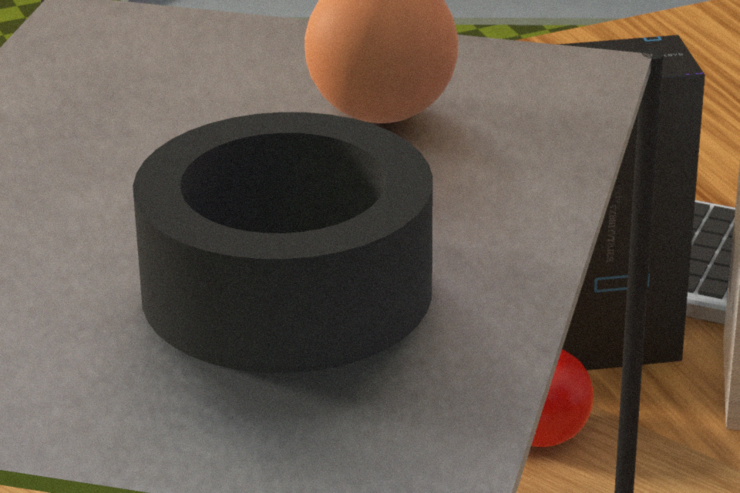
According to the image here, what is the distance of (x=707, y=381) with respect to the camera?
129.6 cm

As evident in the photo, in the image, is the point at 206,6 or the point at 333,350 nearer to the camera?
the point at 333,350

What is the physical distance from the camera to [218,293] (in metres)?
0.739

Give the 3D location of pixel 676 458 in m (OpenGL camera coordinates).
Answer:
(0.180, -0.124, -1.227)

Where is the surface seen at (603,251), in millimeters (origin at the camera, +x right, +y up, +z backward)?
(141, -3, -1262)

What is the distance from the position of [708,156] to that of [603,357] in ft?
0.969

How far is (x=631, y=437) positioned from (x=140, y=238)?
39.7 cm

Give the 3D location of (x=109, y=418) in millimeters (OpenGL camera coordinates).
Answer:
(-91, -60, -728)

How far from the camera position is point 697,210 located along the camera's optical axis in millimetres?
1442

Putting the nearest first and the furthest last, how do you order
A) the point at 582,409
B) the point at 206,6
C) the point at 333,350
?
the point at 333,350 → the point at 582,409 → the point at 206,6

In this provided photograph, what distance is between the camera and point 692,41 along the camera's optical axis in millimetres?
1711

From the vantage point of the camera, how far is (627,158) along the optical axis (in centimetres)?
123.1

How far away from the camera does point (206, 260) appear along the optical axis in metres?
0.734

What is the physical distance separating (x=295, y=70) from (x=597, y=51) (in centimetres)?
14.1

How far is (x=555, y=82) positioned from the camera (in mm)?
948

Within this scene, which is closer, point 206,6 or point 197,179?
point 197,179

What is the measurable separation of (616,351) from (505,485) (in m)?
0.618

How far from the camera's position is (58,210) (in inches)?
33.57

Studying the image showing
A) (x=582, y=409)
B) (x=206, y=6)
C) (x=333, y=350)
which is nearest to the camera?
(x=333, y=350)

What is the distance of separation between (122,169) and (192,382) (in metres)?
0.163

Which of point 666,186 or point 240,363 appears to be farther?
point 666,186

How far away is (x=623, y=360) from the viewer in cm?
105.8

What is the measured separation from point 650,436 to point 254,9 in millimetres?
1375
